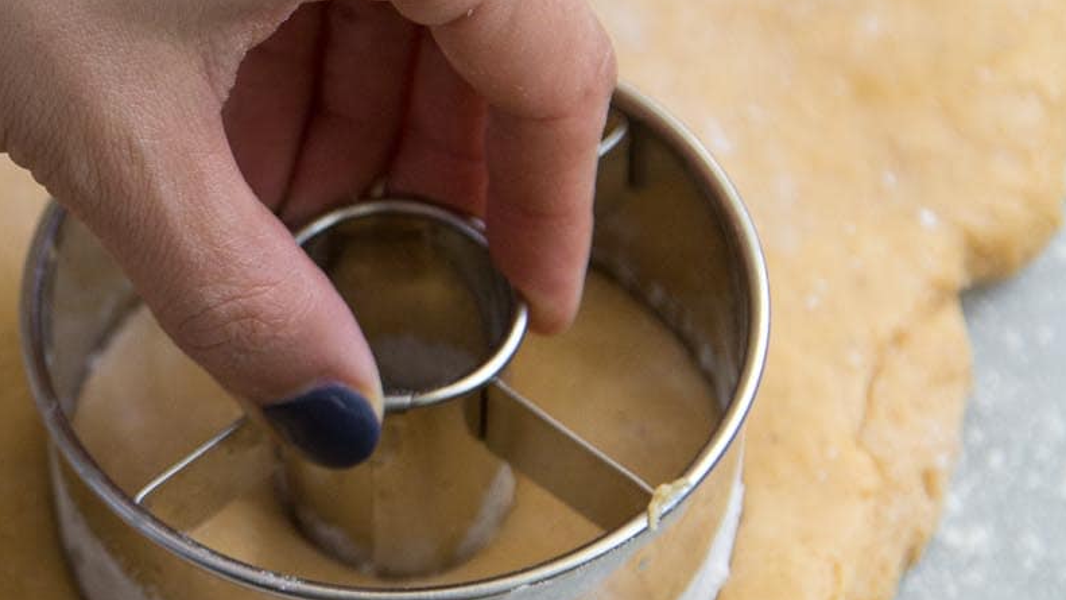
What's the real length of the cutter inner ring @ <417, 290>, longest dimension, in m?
0.028 metres.
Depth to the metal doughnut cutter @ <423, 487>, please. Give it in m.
0.461 metres.
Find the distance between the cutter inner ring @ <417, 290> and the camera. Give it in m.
0.484 metres.
